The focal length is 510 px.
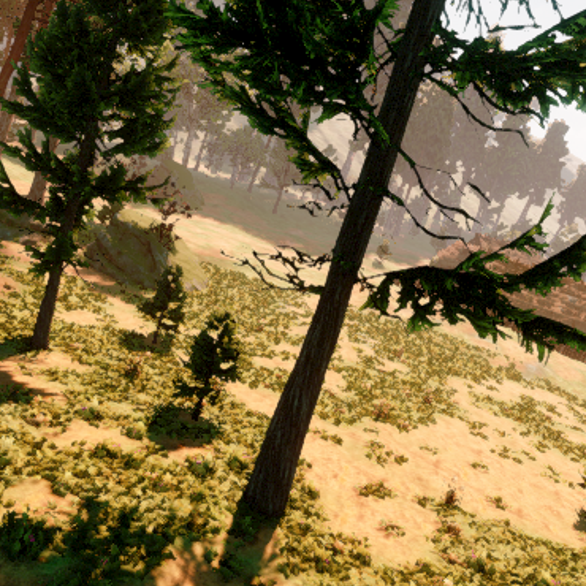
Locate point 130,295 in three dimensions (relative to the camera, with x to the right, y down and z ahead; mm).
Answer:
(-8951, -19, 29090)

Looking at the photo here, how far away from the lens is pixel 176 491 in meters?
11.8

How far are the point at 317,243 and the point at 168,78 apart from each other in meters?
54.5

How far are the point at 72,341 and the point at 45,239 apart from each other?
15.9 meters

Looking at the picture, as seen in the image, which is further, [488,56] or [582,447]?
[582,447]

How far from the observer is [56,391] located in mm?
14802

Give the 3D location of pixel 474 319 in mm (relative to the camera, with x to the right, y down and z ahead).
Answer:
(3111, 417, 8542)

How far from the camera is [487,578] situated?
12.3m

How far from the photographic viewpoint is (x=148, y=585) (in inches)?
356

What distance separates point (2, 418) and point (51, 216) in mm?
6481

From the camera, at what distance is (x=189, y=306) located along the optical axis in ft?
98.9

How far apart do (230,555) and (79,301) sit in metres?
17.4

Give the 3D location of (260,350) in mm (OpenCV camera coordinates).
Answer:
(-1521, 2743, 25765)

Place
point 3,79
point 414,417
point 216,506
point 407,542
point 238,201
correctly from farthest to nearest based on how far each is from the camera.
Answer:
point 238,201, point 3,79, point 414,417, point 407,542, point 216,506

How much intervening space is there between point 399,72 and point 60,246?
34.1ft

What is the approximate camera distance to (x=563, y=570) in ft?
42.3

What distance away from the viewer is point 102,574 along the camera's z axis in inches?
352

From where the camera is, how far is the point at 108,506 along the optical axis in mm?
10623

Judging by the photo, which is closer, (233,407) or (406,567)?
(406,567)

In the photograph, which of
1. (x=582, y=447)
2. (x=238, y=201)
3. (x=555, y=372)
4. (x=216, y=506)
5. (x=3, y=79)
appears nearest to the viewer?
(x=216, y=506)

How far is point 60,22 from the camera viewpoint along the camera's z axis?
13.9m

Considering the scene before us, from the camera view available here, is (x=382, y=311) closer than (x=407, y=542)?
Yes

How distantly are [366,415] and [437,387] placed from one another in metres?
7.83
